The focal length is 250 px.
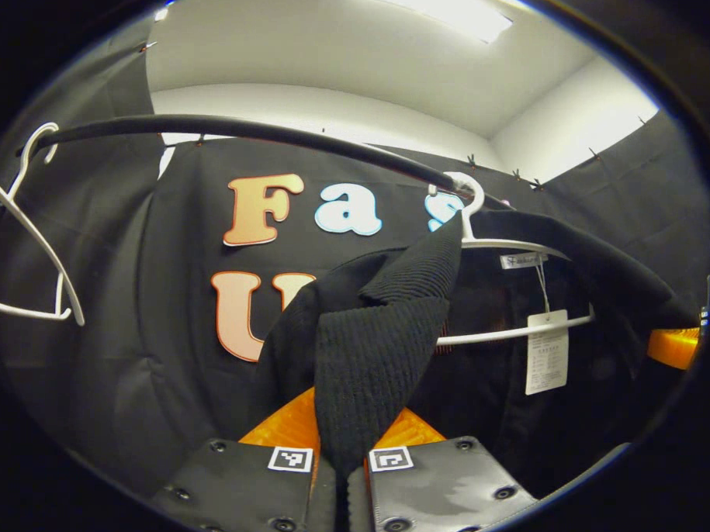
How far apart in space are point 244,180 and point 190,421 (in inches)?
43.24

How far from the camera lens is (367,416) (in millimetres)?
77

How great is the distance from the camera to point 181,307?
0.700m

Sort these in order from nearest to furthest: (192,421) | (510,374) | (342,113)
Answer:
(510,374)
(192,421)
(342,113)

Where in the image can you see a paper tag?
(547, 352)

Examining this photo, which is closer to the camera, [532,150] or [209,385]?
[209,385]

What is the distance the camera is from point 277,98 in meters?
1.452

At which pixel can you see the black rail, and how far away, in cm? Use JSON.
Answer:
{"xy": [250, 129], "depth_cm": 15.2}

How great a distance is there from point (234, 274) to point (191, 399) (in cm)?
55.4

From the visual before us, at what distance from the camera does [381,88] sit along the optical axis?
169.8cm

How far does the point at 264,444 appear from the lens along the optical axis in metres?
0.064

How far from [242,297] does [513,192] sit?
145.7 centimetres

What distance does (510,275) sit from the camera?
217mm

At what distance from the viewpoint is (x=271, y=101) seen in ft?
4.659

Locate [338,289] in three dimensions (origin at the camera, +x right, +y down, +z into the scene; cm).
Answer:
(-1.6, 2.6, 24.2)

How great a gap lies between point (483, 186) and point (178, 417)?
1.787 m

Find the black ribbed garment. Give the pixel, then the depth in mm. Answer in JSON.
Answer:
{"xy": [382, 333], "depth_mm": 106}

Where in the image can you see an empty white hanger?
[44, 240]

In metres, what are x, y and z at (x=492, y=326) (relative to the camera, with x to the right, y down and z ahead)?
(0.132, 0.065, 0.205)

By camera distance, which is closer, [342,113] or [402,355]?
[402,355]

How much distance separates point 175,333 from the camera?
66.3 centimetres
